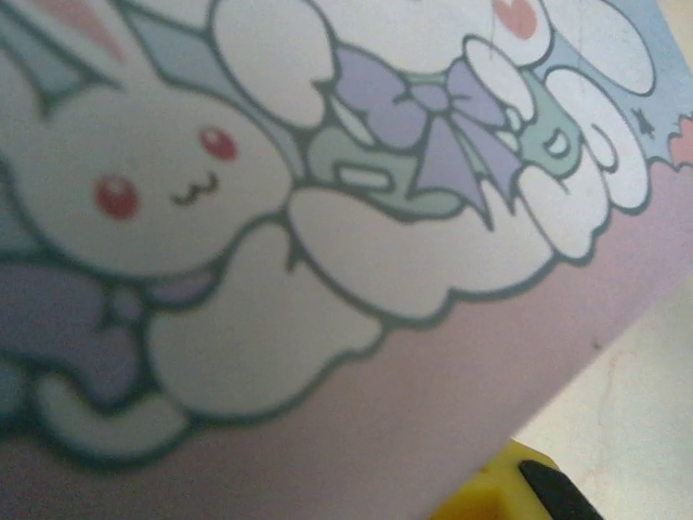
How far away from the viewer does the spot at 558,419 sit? 5.8 inches
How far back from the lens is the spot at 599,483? 5.9 inches
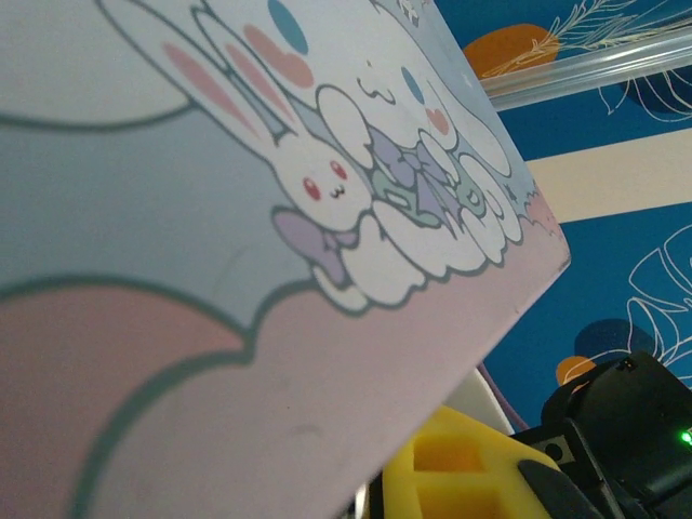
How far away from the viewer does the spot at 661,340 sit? 23.2 inches
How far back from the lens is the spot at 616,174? 25.9 inches
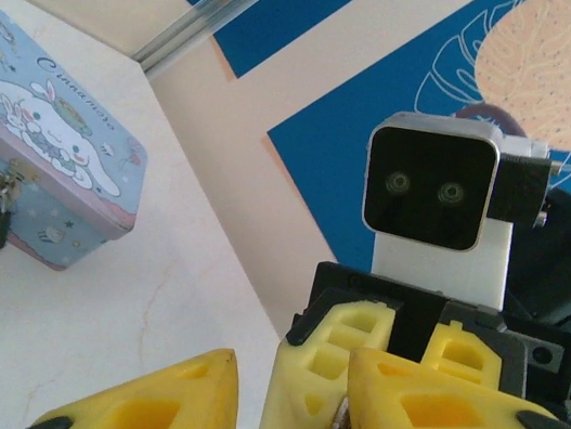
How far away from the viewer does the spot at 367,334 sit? 5.0 inches
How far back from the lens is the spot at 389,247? 6.6 inches
